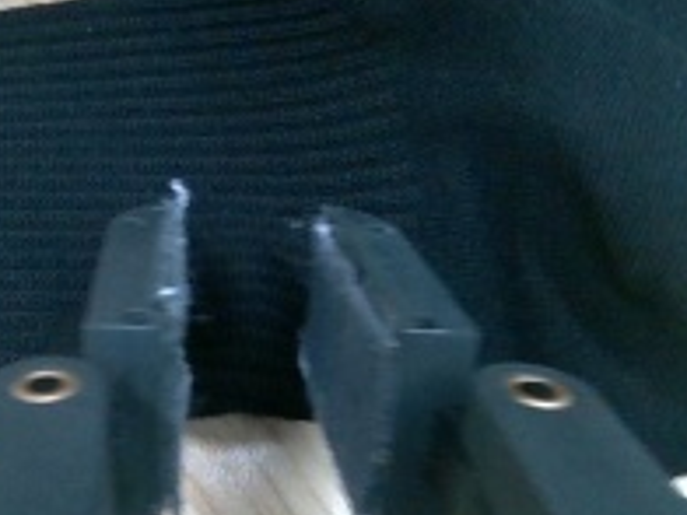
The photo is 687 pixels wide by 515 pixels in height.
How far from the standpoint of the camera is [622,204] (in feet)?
0.342

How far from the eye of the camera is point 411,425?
0.076m

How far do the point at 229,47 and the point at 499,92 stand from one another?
0.042m

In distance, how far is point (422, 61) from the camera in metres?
0.115

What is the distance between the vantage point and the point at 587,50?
0.355ft

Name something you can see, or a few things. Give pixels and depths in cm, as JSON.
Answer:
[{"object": "ribbed cuff", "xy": [22, 176], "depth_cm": 10.7}]

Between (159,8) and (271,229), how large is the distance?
0.047 meters

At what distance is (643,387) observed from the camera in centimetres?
10.6

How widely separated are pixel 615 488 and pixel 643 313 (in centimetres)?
4.7

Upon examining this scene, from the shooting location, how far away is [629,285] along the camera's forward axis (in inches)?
4.15

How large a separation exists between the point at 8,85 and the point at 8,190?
0.82 inches

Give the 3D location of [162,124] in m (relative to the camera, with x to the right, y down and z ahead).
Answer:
(-0.028, -0.021, 0.115)

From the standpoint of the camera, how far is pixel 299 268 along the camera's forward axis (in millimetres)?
104

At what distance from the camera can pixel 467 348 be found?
7.4 centimetres

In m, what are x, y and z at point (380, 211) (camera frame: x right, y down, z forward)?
(0.004, -0.006, 0.108)

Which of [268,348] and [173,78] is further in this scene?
[173,78]
